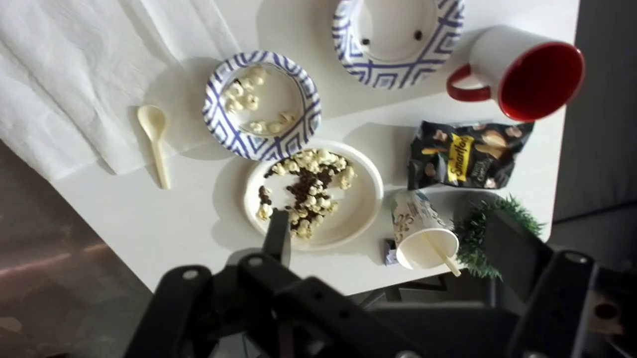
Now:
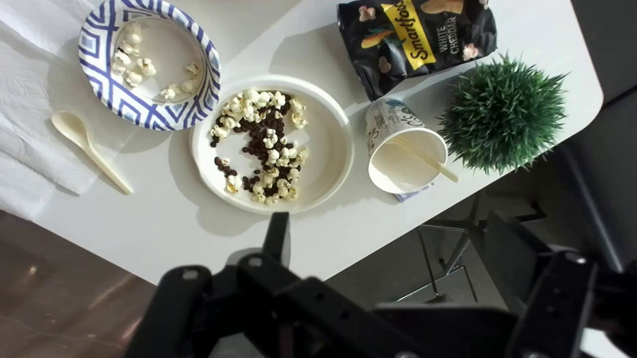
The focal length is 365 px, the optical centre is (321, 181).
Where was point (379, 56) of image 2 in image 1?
[428, 162]
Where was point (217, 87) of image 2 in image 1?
[305, 141]
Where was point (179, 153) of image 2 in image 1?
[233, 173]
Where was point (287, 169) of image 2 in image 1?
[315, 214]
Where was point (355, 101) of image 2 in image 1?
[392, 182]
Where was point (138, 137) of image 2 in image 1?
[204, 148]
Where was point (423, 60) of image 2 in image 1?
[457, 176]
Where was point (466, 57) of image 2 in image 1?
[486, 186]
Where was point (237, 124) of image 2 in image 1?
[297, 169]
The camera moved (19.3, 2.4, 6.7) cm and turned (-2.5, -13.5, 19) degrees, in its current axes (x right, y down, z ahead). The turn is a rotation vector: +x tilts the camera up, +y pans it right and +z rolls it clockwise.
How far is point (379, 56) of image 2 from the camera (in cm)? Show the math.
Same point in image 1: (428, 162)
Lens distortion: small
Without the rotation = (428, 162) rotated by (2.5, 13.5, -19) degrees = (513, 91)
Disparity in x = 513 - 379 = 134 px
Pixels from centre = 513 - 321 = 192 px
Depth = (focal length × move right - pixels from centre × move ahead) / disparity = (365 × 19.3 - 192 × 6.7) / 134 = (7044.5 - 1286.4) / 134 = 5758.1 / 134 = 43.0 cm
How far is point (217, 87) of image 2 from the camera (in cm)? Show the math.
Same point in image 1: (305, 141)
Lens distortion: small
Without the rotation = (305, 141) rotated by (2.5, 13.5, -19) degrees = (375, 118)
Disparity in x = 375 - 217 = 158 px
Pixels from centre = 375 - 321 = 54 px
Depth = (focal length × move right - pixels from centre × move ahead) / disparity = (365 × 19.3 - 54 × 6.7) / 158 = (7044.5 - 361.8) / 158 = 6682.7 / 158 = 42.3 cm
